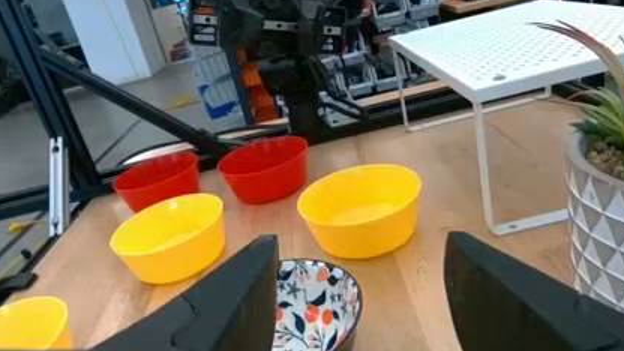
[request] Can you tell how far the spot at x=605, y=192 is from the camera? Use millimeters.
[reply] Approximately 237mm.
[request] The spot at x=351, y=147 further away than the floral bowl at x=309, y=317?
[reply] Yes
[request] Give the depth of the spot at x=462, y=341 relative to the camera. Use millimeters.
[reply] The depth is 96mm.
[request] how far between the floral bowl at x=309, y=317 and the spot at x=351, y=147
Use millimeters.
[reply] Roughly 388mm.
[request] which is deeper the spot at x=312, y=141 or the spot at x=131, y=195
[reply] The spot at x=312, y=141 is the more distant one.
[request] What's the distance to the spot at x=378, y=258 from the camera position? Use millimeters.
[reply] About 438mm.
